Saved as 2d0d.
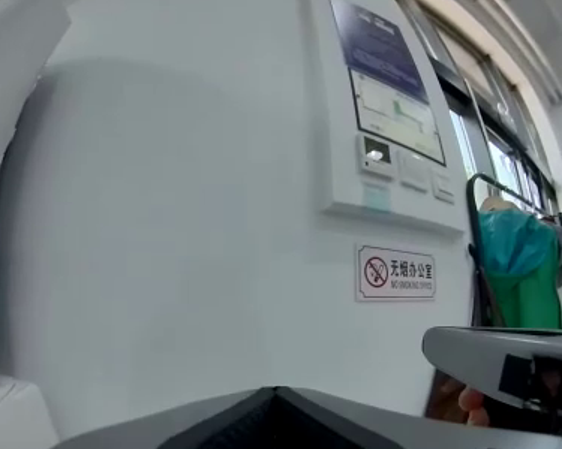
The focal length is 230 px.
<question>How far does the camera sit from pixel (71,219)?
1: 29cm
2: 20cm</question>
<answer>1</answer>
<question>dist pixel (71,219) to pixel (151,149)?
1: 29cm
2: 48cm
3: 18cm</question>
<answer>3</answer>
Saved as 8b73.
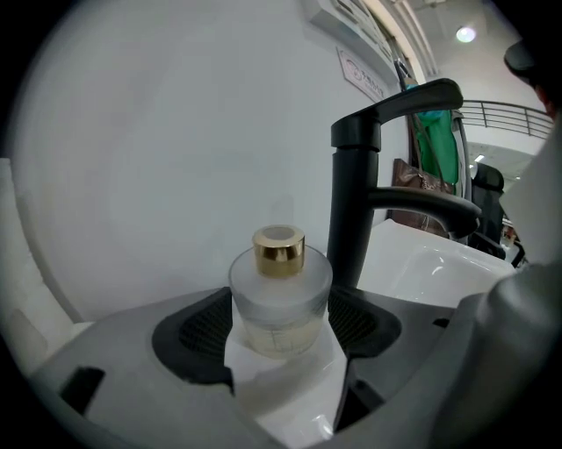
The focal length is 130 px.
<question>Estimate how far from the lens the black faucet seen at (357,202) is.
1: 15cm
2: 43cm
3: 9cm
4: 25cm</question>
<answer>3</answer>
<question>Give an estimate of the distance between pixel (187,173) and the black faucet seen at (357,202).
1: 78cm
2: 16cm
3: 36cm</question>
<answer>2</answer>
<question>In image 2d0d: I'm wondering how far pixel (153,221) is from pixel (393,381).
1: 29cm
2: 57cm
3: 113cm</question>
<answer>2</answer>
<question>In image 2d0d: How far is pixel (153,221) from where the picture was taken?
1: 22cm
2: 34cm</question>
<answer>2</answer>
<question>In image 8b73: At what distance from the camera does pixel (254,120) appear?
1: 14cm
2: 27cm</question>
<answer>1</answer>
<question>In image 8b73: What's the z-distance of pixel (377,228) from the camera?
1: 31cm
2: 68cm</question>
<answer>1</answer>
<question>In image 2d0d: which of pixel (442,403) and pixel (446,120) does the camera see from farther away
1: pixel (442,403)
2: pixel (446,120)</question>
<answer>2</answer>
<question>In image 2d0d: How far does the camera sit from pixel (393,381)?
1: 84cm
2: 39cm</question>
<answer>2</answer>
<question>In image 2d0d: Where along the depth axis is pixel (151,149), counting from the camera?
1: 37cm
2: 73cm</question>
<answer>1</answer>
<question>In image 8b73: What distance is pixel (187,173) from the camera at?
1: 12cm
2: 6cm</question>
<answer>1</answer>
